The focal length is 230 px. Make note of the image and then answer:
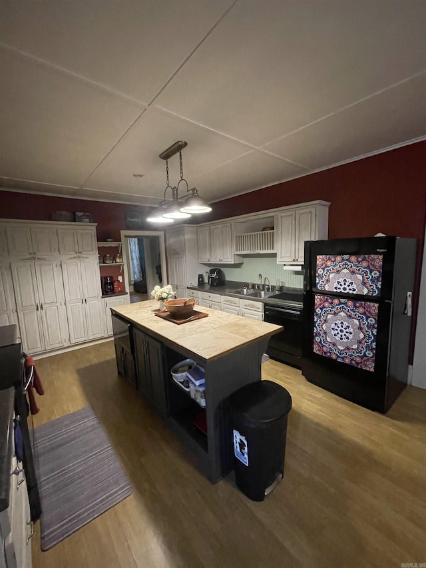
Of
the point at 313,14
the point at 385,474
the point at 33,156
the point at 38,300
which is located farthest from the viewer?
the point at 38,300

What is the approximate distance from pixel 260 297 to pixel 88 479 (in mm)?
2993

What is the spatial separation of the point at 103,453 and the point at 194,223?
461cm

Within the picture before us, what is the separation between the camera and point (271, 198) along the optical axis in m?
3.85

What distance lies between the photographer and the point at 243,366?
172cm

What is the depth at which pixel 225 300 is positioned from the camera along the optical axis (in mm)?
4066

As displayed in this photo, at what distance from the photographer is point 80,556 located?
1.28 metres

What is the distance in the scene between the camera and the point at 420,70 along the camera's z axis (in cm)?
143

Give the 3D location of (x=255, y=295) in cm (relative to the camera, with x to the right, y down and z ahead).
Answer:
(74, 21, 401)

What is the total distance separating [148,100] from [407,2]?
4.71 feet

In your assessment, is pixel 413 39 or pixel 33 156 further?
pixel 33 156

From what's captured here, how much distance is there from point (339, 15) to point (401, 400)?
3127mm

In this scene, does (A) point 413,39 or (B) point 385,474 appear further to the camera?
(B) point 385,474

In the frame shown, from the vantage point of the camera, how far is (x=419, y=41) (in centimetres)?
123

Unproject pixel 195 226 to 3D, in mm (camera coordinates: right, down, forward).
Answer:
(-369, -1199, 4898)

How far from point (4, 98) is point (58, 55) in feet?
2.01

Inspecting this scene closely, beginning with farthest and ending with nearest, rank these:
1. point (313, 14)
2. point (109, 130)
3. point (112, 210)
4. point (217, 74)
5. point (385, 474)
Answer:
point (112, 210)
point (109, 130)
point (385, 474)
point (217, 74)
point (313, 14)

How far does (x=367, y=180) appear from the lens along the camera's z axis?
2.77 m

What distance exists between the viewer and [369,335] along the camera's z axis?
2.24 metres

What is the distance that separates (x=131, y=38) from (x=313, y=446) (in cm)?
294

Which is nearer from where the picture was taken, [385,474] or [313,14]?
[313,14]

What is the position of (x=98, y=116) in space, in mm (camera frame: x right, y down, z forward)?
(-881, -1282, 1795)

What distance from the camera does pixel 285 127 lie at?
6.72 ft
